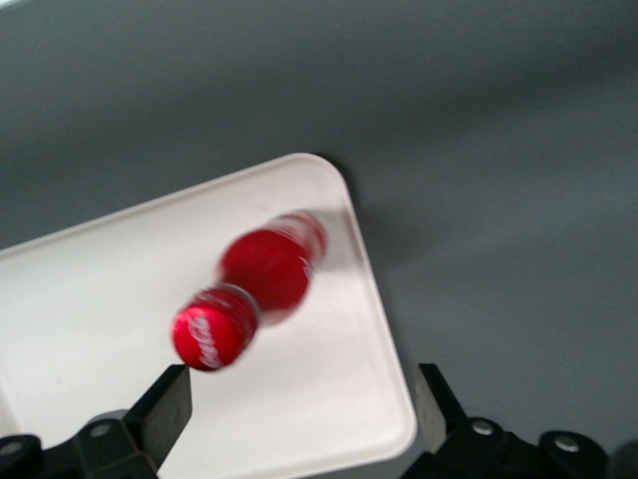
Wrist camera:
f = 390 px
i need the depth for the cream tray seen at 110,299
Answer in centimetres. 32.9 centimetres
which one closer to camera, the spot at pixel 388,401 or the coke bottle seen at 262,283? the coke bottle seen at 262,283
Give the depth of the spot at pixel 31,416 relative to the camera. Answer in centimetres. 35.4 centimetres
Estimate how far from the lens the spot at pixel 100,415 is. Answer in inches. 13.7 inches
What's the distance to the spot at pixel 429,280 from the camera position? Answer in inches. 12.1 inches
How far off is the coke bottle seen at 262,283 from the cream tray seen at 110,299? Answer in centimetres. 22.3 centimetres
